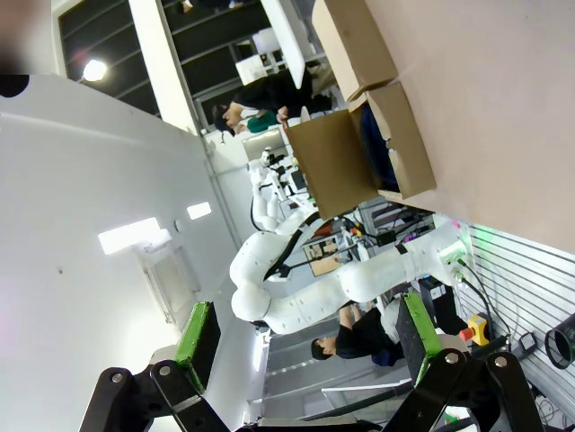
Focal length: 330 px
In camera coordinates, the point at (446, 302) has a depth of 2.18 meters.
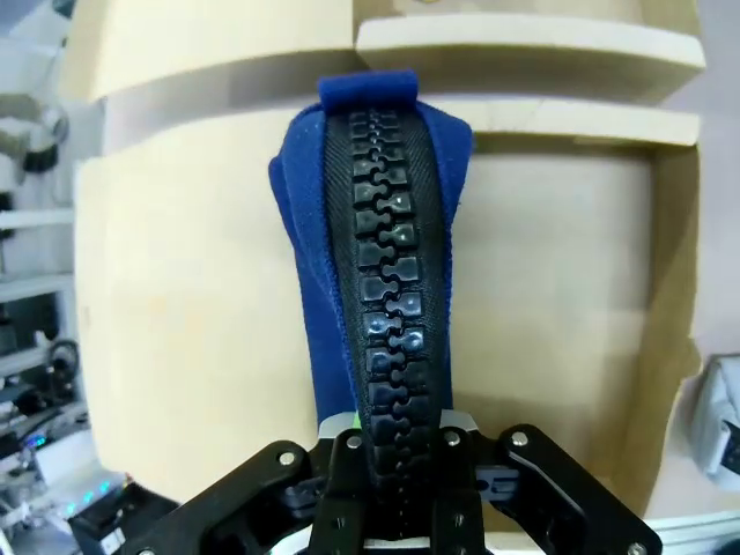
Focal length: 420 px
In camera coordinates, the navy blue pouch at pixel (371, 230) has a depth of 0.09 meters.
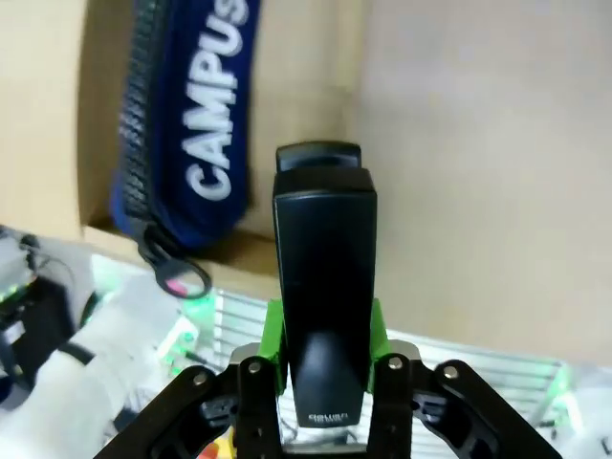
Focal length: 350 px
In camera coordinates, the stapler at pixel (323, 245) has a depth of 0.09 meters.
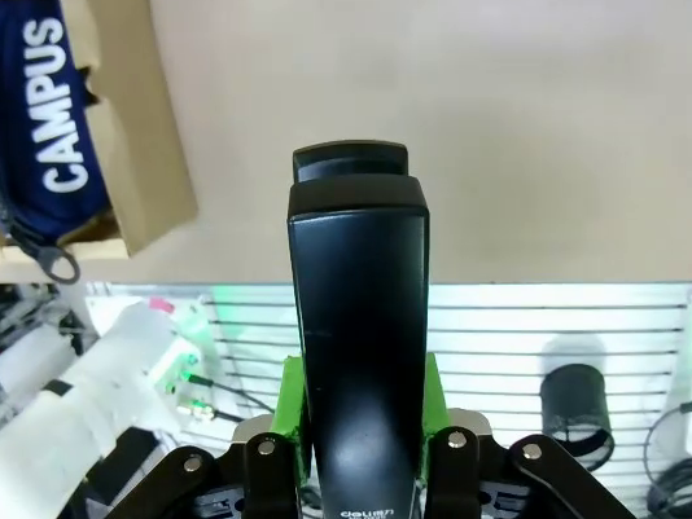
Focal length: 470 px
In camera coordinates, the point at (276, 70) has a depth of 0.30 meters.
